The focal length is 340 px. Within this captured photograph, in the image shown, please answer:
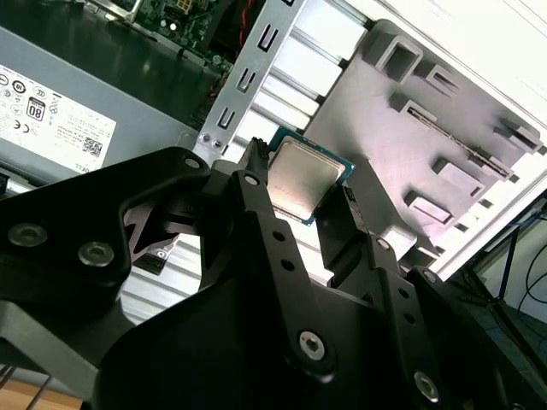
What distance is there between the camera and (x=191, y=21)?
29.0cm

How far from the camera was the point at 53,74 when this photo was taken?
17.9 centimetres

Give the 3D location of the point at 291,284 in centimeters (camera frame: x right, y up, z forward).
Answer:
(0.4, -1.8, 7.5)

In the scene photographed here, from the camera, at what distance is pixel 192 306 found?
6.8 centimetres

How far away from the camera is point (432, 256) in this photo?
383 millimetres

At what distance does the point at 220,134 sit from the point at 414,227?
1.021 ft

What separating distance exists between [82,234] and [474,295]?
1475 millimetres

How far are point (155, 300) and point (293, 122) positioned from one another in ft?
1.047

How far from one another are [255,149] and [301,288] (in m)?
0.080

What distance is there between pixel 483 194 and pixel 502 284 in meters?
1.020

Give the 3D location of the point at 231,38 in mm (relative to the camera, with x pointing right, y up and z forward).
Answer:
(-21, 84, 171)

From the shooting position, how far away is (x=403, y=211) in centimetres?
39.8

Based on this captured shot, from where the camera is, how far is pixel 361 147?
0.358 meters

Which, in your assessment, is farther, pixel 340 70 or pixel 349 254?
pixel 340 70

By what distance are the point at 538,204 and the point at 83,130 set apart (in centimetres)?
132.5

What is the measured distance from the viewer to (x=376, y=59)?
286 millimetres

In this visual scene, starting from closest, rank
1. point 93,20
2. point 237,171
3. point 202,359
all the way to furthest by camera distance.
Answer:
point 202,359
point 237,171
point 93,20

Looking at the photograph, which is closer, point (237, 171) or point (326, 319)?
point (326, 319)

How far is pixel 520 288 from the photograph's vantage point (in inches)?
56.32

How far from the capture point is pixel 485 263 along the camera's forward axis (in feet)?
4.477

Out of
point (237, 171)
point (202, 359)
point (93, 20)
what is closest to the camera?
point (202, 359)

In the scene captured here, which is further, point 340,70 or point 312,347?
point 340,70

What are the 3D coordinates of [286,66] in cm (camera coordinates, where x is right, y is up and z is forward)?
(1.3, 13.2, 32.4)
